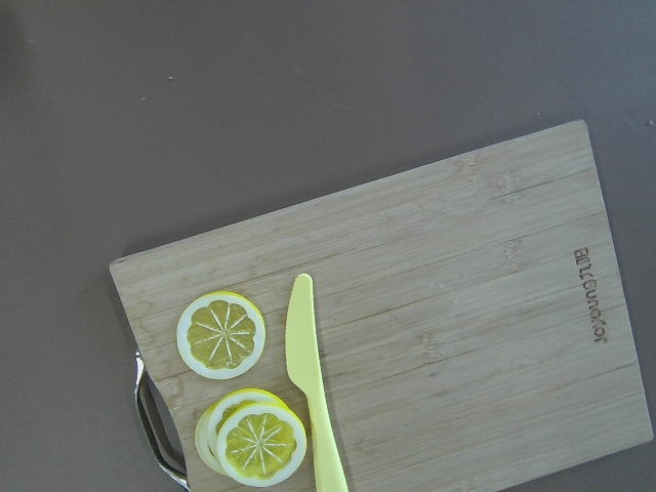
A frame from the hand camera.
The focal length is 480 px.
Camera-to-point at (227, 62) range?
32 cm

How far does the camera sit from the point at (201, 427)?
32 cm

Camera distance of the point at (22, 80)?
31 cm

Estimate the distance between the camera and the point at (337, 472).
32 cm

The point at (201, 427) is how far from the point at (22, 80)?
26 cm

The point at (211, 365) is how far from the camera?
32 cm

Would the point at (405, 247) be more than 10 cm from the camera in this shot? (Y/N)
Y

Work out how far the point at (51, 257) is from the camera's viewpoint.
32 cm

